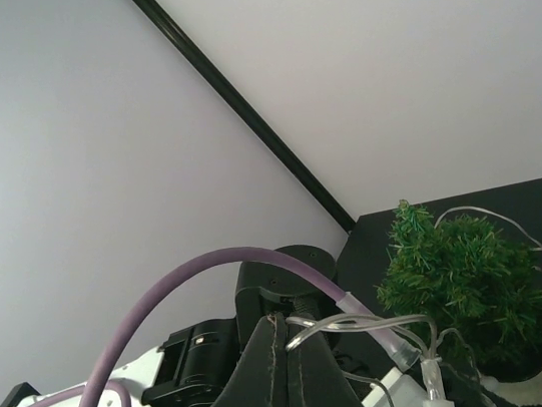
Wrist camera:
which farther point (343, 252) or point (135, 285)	Point (343, 252)
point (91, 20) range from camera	83.3 cm
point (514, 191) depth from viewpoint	75.6 cm
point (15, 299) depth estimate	66.9 cm
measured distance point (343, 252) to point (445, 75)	51.6 cm
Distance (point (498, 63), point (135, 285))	77.0 cm
